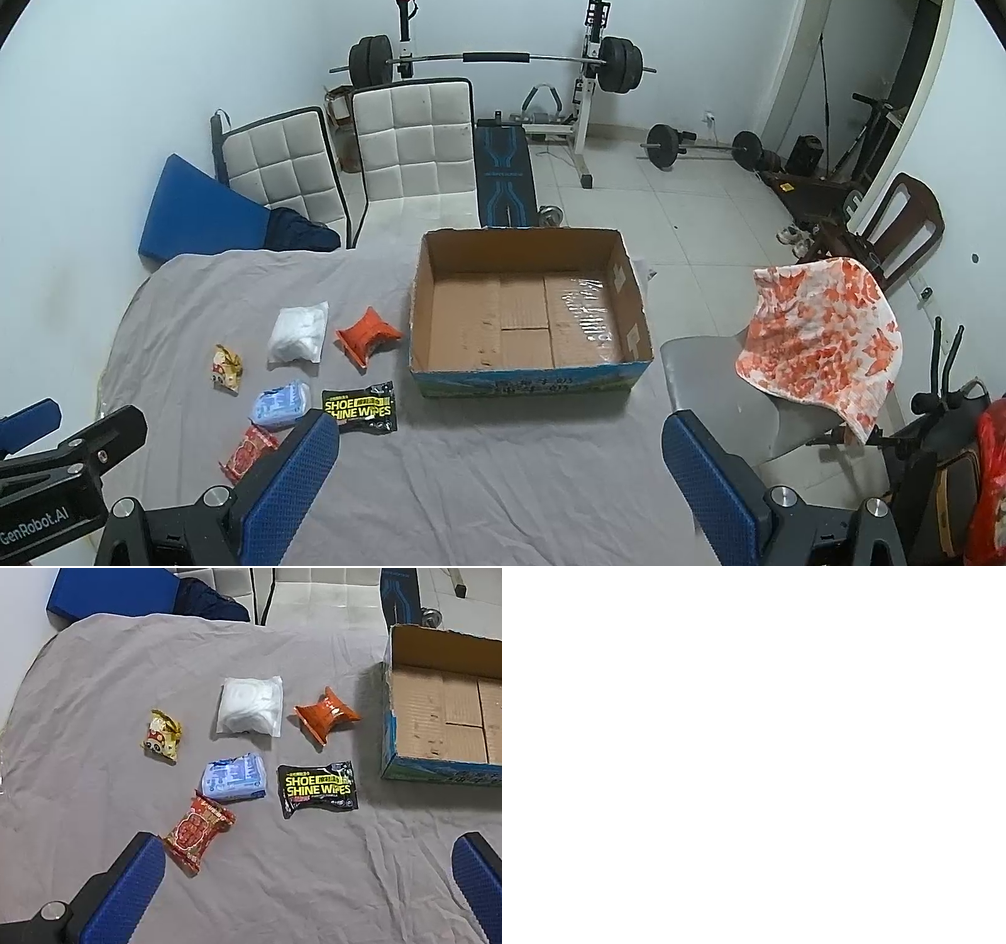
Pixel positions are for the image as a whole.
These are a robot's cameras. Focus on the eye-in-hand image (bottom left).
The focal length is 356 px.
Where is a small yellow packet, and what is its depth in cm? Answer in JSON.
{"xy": [164, 735], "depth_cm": 61.8}
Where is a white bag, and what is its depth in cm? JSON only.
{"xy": [249, 706], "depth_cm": 62.5}
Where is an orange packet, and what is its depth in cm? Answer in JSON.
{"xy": [325, 714], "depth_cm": 63.3}
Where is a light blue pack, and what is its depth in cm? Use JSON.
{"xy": [233, 777], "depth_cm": 58.6}
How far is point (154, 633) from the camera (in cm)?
74.5
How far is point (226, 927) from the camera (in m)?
0.470
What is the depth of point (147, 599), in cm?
95.7
